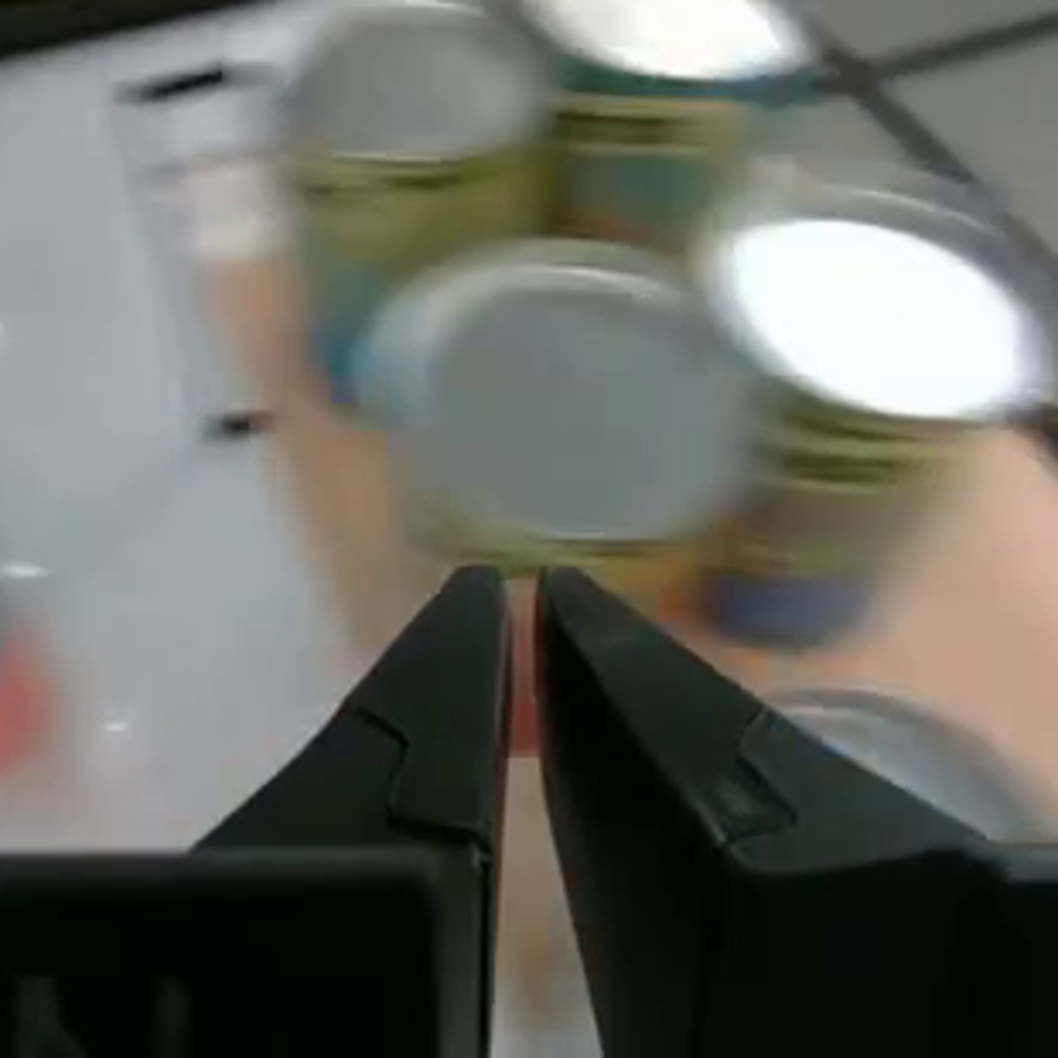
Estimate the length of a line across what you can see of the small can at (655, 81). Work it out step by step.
Real span: about 6.1 cm
Edge pixels: (556, 99), (812, 55)
Span in pixels = sqrt((812 - 556)^2 + (99 - 55)^2) = 260 px
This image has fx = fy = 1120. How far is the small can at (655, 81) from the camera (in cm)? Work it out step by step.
Depth = focal length * real span / span in pixels = 1120 * 6.1 / 260 = 26.3 cm
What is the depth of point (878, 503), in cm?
21.7
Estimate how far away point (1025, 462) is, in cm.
31.5
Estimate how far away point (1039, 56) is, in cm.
202.3
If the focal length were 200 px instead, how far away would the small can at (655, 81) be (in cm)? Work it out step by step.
Depth = focal length * real span / span in pixels = 200 * 6.1 / 260 = 4.7 cm
